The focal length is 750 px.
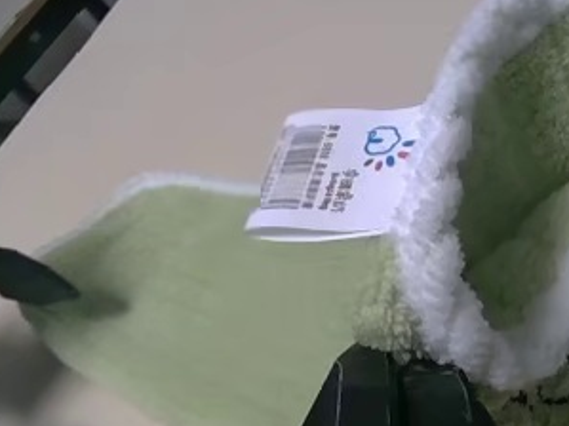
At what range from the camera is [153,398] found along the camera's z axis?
0.299 metres

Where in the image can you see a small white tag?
(335, 172)

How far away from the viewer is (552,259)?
123 millimetres

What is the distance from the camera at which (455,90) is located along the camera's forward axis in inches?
4.90

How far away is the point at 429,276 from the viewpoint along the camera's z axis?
11.7 centimetres

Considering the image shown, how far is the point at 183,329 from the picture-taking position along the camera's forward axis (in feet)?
1.031

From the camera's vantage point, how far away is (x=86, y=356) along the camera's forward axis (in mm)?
349

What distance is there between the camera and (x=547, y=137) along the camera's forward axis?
132 mm
